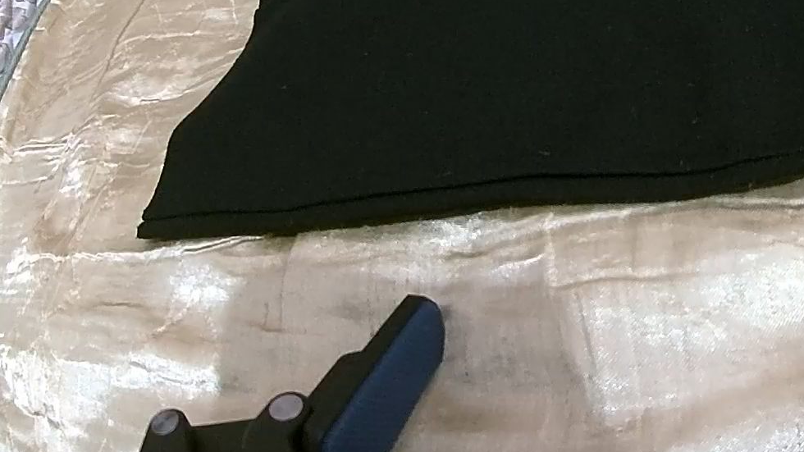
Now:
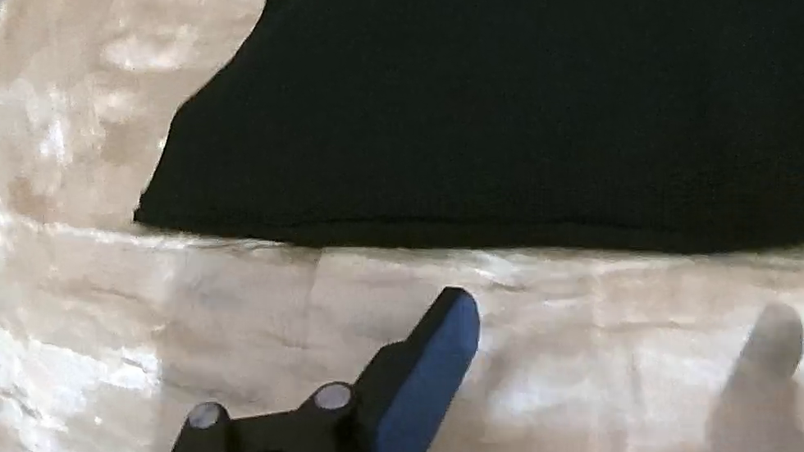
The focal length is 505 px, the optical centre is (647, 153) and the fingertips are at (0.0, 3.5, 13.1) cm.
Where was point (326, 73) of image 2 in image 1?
[304, 73]
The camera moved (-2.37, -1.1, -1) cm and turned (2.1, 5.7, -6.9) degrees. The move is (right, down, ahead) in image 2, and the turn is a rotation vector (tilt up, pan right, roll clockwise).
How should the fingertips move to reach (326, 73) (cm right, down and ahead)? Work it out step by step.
In image 1: (304, 73)
Lens distortion: too large to triangulate
Depth by eye ≈ 15.1 cm
Right of the camera ≈ -11.4 cm
Down from the camera ≈ -2.8 cm
From the fingertips = (right, down, depth) - fingertips = (-11.4, -2.8, 15.1) - (0.0, 3.5, 13.1) = (-11.4, -6.3, 2.0) cm
Between the fingers? no
